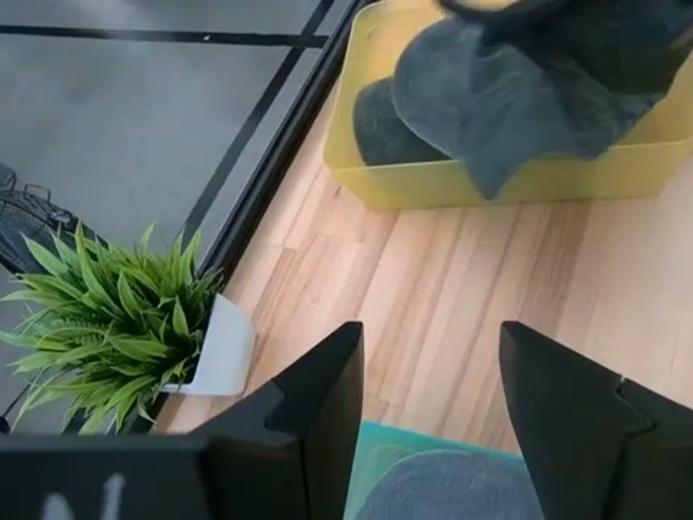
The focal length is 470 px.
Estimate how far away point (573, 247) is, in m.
0.34
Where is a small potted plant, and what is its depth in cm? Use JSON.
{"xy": [133, 332], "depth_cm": 27.3}
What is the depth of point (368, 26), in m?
0.43
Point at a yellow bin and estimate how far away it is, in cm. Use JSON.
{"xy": [422, 185], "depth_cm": 36.3}
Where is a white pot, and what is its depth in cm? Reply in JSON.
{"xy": [223, 366], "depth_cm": 33.2}
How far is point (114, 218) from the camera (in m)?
1.77
